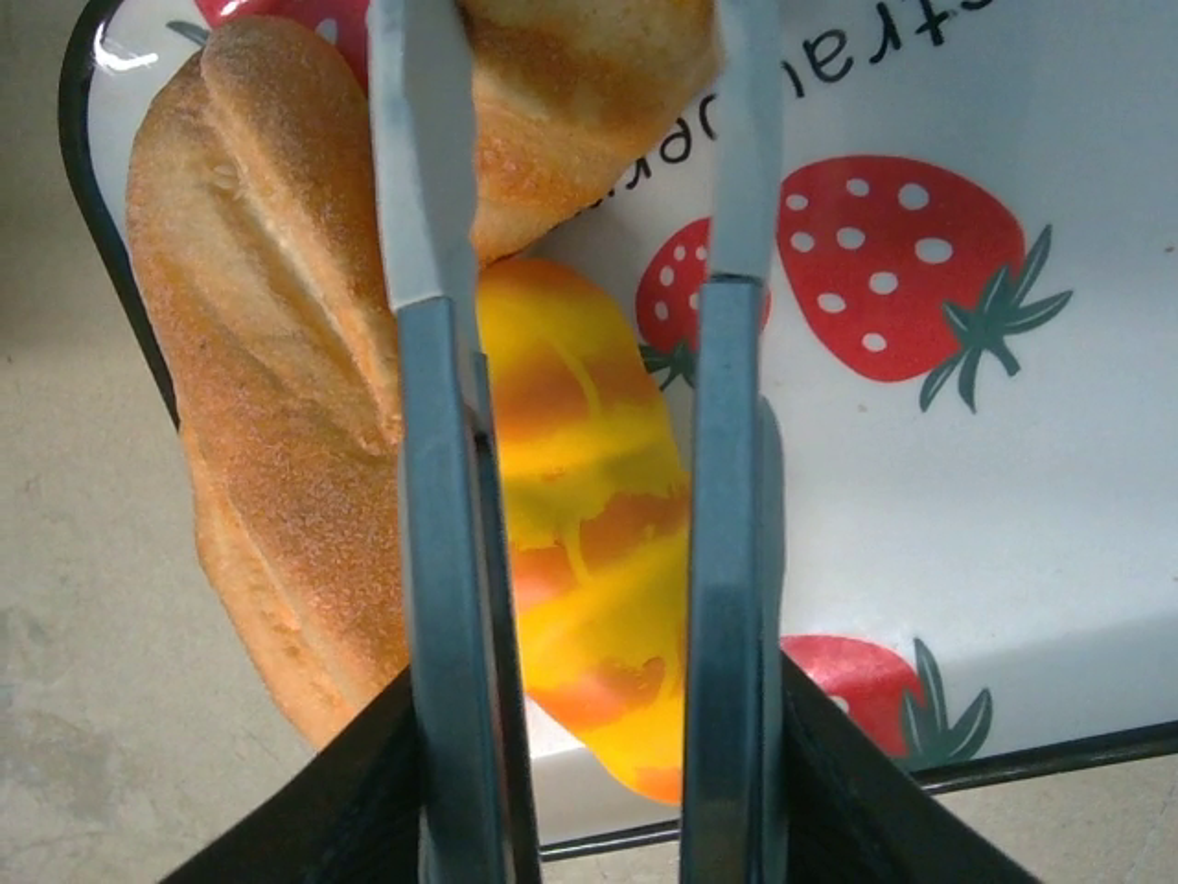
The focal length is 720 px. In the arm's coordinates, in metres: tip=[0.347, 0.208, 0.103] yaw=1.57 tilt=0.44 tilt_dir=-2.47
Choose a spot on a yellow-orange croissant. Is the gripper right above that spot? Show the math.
Yellow-orange croissant: at (589, 535)
Where the gripper would land: (675, 562)
Gap right in the image: about -0.016 m
Gap up in the image: about 0.006 m
Image right, in the arm's axes = (cos(yaw), sin(yaw)) = (cos(1.57), sin(1.57)) = (0.001, 1.000)
Image up, in the arm's axes = (-sin(yaw), cos(yaw)) = (-1.000, 0.001)
Move = gap right * image right + gap up * image up = -0.016 * (0.001, 1.000) + 0.006 * (-1.000, 0.001) = (-0.006, -0.016) m
Goal = tip + move = (0.347, 0.208) + (-0.006, -0.016) = (0.341, 0.192) m
Length of the move = sqrt((-0.006)^2 + (-0.016)^2) = 0.017 m
Lined up (within 0.02 m)? 0.017 < 0.02, so yes
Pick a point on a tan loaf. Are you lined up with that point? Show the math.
Tan loaf: at (258, 406)
Where the gripper would land: (675, 562)
Gap right in the image: about -0.087 m
Gap up in the image: about 0.032 m
Image right, in the arm's axes = (cos(yaw), sin(yaw)) = (cos(1.57), sin(1.57)) = (0.001, 1.000)
Image up, in the arm's axes = (-sin(yaw), cos(yaw)) = (-1.000, 0.001)
Move = gap right * image right + gap up * image up = -0.087 * (0.001, 1.000) + 0.032 * (-1.000, 0.001) = (-0.032, -0.087) m
Goal = tip + move = (0.347, 0.208) + (-0.032, -0.087) = (0.315, 0.121) m
Length of the move = sqrt((-0.032)^2 + (-0.087)^2) = 0.093 m
Lined up (within 0.02 m)? 0.093 >= 0.02, so no
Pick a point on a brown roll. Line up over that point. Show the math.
Brown roll: at (573, 93)
Where the gripper would land: (675, 562)
Gap right in the image: about -0.020 m
Gap up in the image: about 0.092 m
Image right, in the arm's axes = (cos(yaw), sin(yaw)) = (cos(1.57), sin(1.57)) = (0.001, 1.000)
Image up, in the arm's axes = (-sin(yaw), cos(yaw)) = (-1.000, 0.001)
Move = gap right * image right + gap up * image up = -0.020 * (0.001, 1.000) + 0.092 * (-1.000, 0.001) = (-0.092, -0.020) m
Goal = tip + move = (0.347, 0.208) + (-0.092, -0.020) = (0.255, 0.188) m
Length of the move = sqrt((-0.092)^2 + (-0.020)^2) = 0.094 m
Lined up already (within 0.02 m)? 0.094 >= 0.02, so no
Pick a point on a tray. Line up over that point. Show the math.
Tray: at (1029, 516)
Where the gripper would land: (675, 562)
Gap right in the image: about 0.073 m
Gap up in the image: about 0.004 m
Image right, in the arm's axes = (cos(yaw), sin(yaw)) = (cos(1.57), sin(1.57)) = (0.001, 1.000)
Image up, in the arm's axes = (-sin(yaw), cos(yaw)) = (-1.000, 0.001)
Move = gap right * image right + gap up * image up = 0.073 * (0.001, 1.000) + 0.004 * (-1.000, 0.001) = (-0.004, 0.073) m
Goal = tip + move = (0.347, 0.208) + (-0.004, 0.073) = (0.343, 0.281) m
Length of the move = sqrt((-0.004)^2 + 0.073^2) = 0.073 m
Lined up already (within 0.02 m)? 0.073 >= 0.02, so no
